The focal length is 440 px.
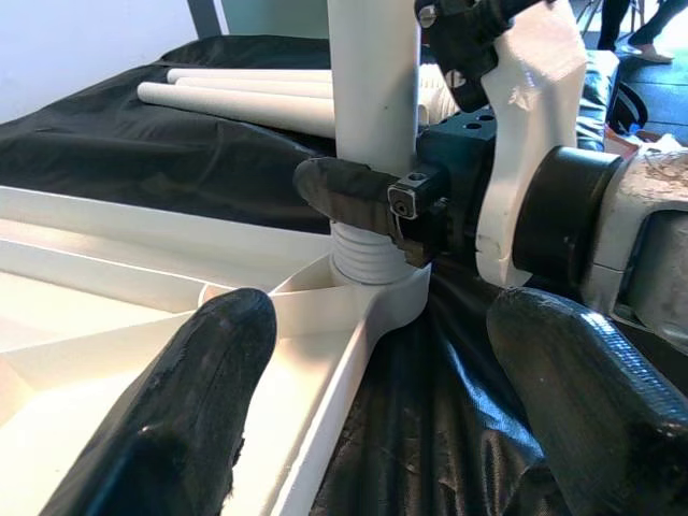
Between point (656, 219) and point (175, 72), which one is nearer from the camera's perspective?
point (656, 219)

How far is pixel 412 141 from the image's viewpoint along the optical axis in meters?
0.187

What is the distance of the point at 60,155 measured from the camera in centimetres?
39.2

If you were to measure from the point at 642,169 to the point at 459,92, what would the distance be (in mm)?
58

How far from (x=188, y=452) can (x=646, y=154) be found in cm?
14.2

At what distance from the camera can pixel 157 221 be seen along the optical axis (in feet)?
1.012

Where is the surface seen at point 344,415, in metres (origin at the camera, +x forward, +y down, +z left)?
(0.193, 0.070, 0.002)

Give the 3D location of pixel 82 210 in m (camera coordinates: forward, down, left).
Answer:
(0.336, -0.037, 0.206)

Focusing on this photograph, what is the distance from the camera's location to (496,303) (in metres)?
0.098

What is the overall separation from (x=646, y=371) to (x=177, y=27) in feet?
2.998

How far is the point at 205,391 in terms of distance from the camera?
0.066 meters

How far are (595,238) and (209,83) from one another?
431 millimetres

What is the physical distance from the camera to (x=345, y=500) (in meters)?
0.169

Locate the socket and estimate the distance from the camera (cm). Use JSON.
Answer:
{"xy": [371, 284], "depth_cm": 22.5}

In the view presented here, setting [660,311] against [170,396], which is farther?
[660,311]

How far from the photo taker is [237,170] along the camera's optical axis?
344mm

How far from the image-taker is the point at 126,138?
0.408m

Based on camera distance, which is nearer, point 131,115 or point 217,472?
point 217,472
